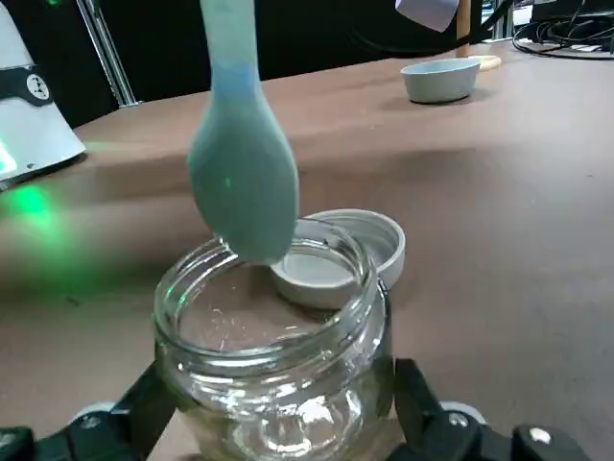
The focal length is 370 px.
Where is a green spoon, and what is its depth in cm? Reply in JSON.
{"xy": [242, 163], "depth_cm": 15.0}
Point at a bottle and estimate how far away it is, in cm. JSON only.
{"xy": [271, 355], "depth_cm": 11.2}
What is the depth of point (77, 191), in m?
0.479
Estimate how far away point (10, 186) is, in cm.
55.1
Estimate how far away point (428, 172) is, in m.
0.347
